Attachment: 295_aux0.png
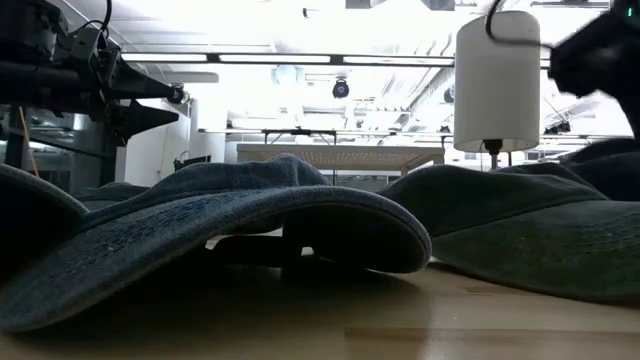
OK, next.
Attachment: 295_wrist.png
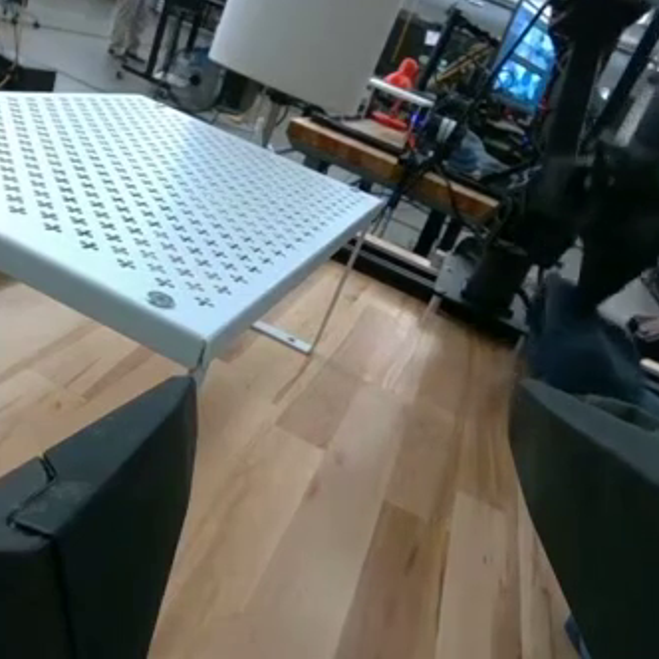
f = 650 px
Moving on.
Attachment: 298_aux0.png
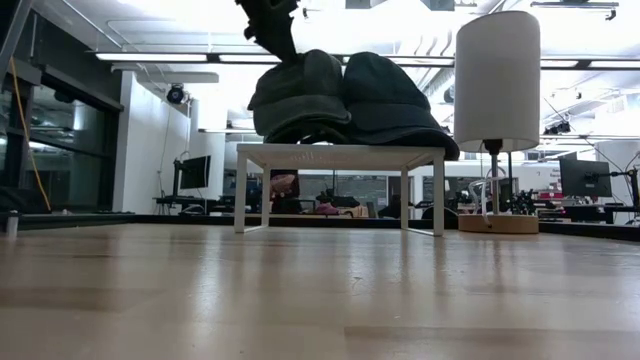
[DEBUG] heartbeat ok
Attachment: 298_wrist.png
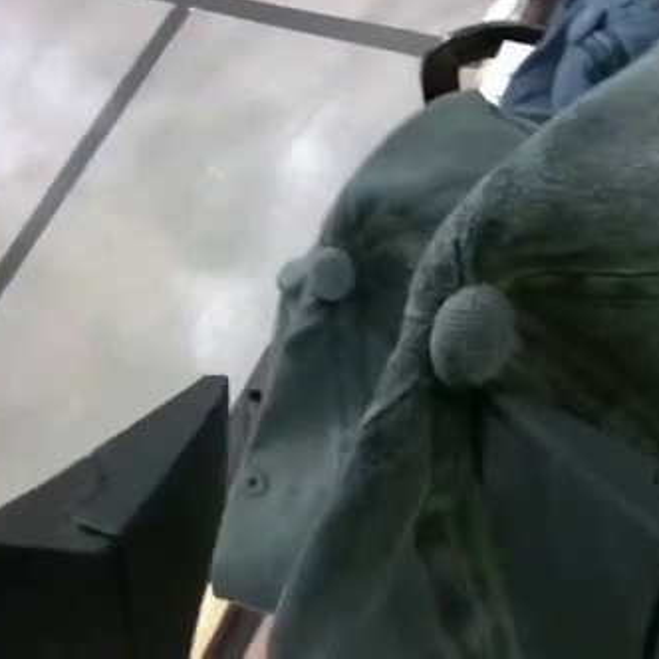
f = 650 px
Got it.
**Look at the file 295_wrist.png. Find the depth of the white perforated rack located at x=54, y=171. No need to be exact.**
12 inches

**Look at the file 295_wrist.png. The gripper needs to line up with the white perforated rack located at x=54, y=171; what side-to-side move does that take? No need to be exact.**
left 5 inches

